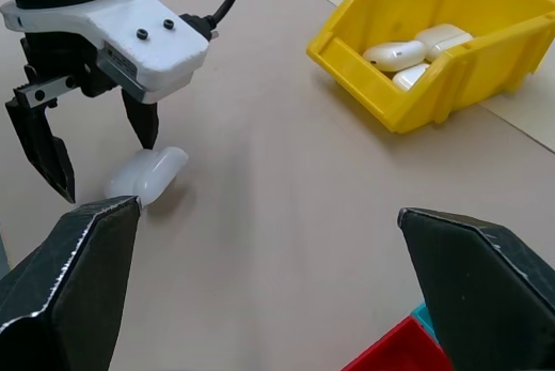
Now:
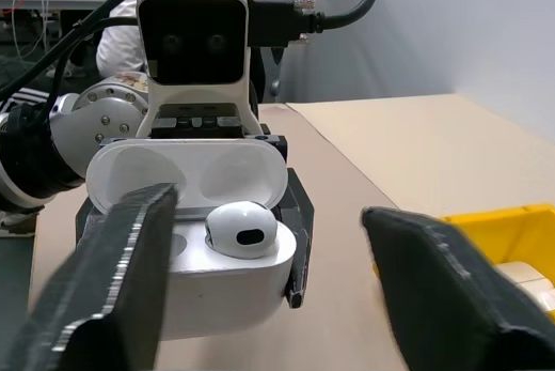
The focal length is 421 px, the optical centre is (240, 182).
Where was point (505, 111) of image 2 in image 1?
out of view
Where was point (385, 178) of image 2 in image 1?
out of view
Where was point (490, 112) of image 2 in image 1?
out of view
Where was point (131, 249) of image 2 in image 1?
on the gripper
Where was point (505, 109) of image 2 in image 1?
out of view
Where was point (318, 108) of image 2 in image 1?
out of view
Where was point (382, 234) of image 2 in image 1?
on the gripper
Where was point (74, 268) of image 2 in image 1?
on the gripper
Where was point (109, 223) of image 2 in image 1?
on the gripper
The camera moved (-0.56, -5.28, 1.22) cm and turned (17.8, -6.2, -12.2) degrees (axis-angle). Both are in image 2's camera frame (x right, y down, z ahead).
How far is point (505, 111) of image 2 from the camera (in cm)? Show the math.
Same point in image 1: out of view, so can't triangulate
Depth ≈ 75.4 cm
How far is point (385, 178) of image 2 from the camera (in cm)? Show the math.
Same point in image 1: out of view, so can't triangulate
Depth ≈ 54.9 cm
